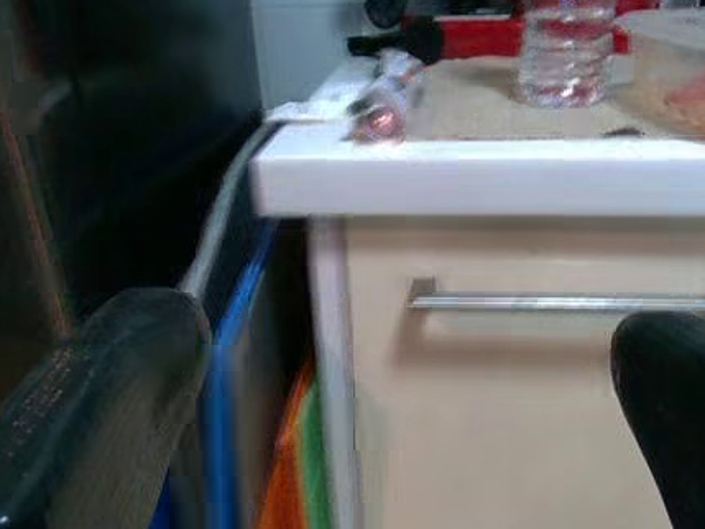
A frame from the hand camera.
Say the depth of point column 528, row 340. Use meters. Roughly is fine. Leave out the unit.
0.45
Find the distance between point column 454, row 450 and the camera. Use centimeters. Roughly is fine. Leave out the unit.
50
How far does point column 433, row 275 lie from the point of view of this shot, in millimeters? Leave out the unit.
437
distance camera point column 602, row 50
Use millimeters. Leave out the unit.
467
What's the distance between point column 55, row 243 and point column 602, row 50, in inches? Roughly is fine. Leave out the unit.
16
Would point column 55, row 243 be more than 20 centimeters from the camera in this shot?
Yes
